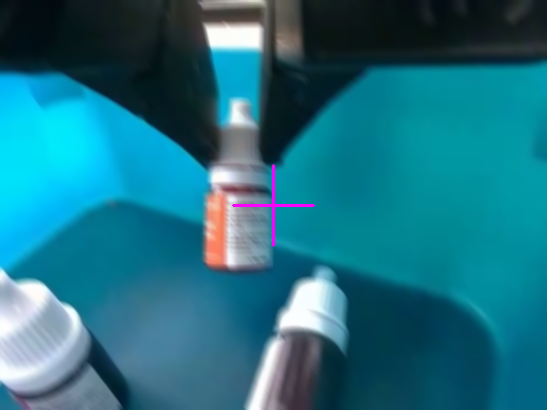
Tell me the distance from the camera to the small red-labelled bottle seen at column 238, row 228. 95 mm or so.
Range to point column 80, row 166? That's 173 mm.
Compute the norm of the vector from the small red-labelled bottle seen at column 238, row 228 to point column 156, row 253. Roughly 64 mm in a straight line.
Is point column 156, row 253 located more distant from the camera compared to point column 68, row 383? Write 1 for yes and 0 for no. 1
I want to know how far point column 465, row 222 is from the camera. I'd estimate 110 mm.
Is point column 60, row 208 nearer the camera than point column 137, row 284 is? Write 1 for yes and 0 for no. 0
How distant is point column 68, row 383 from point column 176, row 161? Roughly 95 mm.
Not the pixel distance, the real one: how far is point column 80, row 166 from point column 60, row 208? Estimated: 21 mm.
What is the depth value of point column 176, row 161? Point column 176, row 161 sits about 159 mm away.
